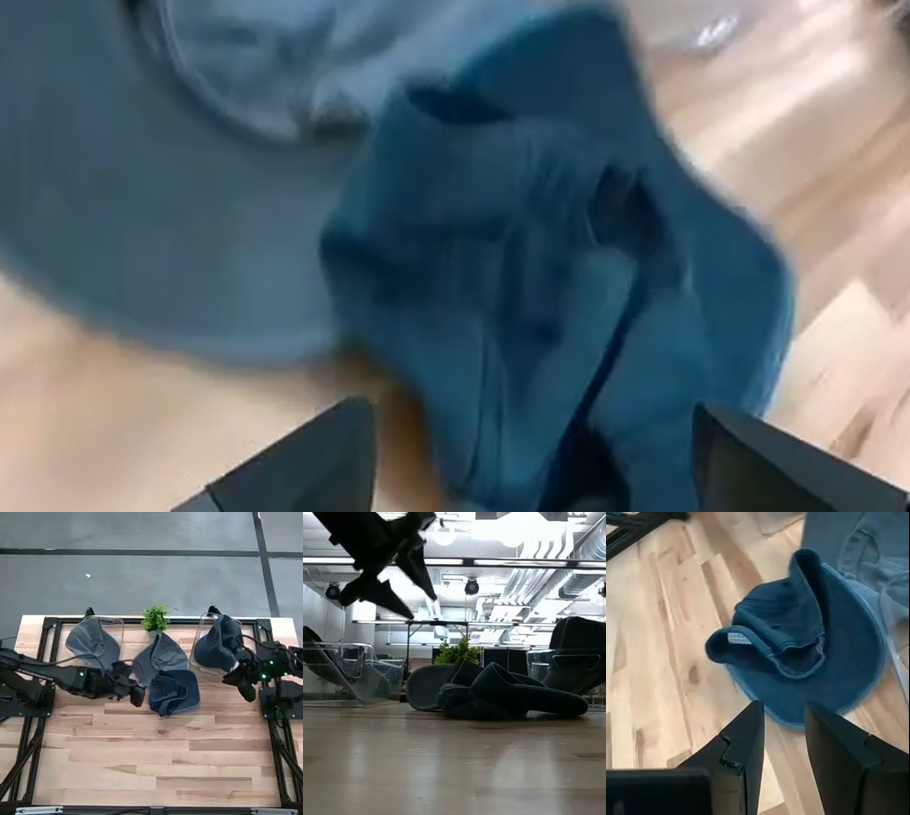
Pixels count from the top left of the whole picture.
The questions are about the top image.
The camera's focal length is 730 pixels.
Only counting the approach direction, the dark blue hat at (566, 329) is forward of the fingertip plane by 14.7 centimetres.
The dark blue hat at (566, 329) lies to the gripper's right.
